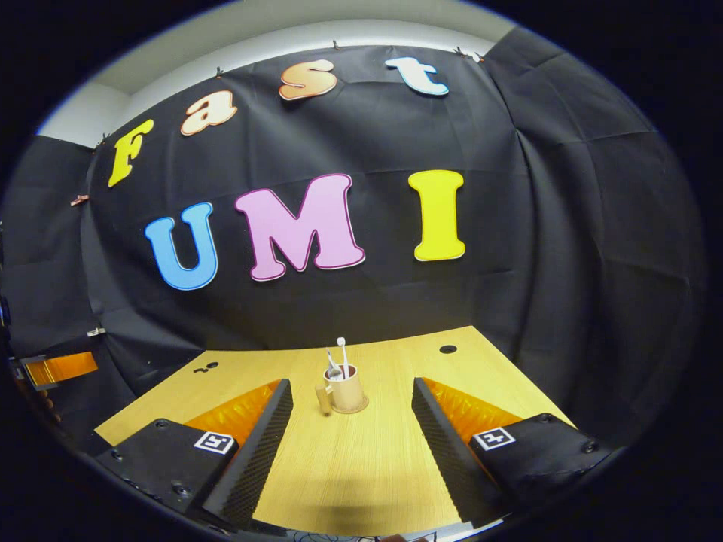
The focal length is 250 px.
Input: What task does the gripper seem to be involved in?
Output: Handling a mug holding toothbrush-like items
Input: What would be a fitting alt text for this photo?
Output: A fisheye view of a two-fingered gripper facing a mug on a table, with colorful letters on a black cloth behind.
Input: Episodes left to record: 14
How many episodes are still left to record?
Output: There are 14 episodes left to record.
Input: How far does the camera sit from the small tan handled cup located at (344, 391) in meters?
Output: 0.455 metres
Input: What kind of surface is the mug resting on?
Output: A light wooden tabletop
